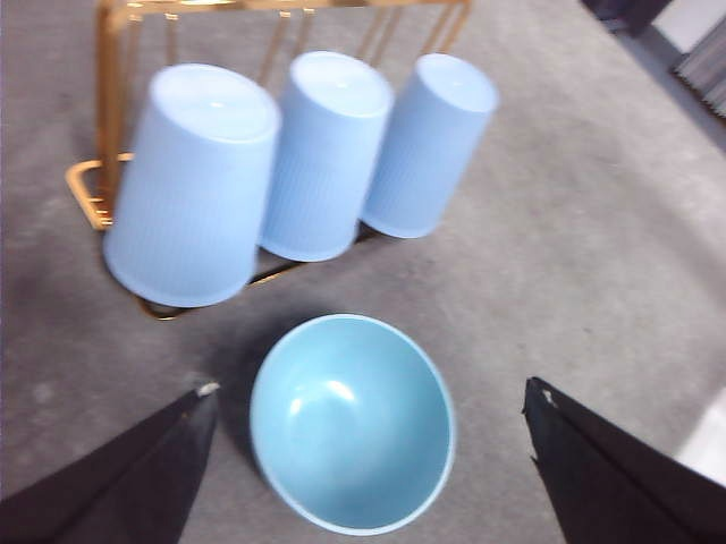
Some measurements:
Q: What lateral correction lines the TCP up with the ribbed blue cup at column 179, row 244? Round it.
A: 0.10 m to the left
Q: In the wrist cam, what up/down offset separates the end effector's pointing axis from the light-blue bowl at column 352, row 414? Round it.
A: 0.13 m down
Q: Guess how far the ribbed blue cup at column 179, row 244 is from the lens. Round it.
A: 0.26 m
Q: If we only count the gripper's forward direction, how far is the light-blue bowl from the fingertips? Round it.
A: 0.18 m
Q: Is the light-blue bowl located on the left relative to the gripper in this image?
A: yes
